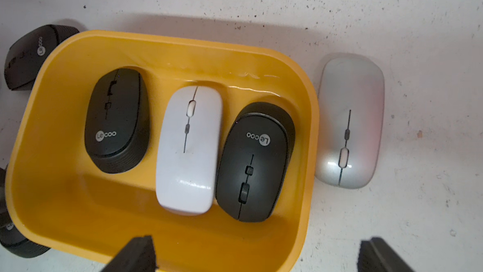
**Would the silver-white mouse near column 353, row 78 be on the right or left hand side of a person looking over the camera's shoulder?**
right

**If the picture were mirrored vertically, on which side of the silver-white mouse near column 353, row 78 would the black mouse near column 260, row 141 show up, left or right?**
left

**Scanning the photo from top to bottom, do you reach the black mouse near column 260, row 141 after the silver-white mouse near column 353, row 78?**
yes

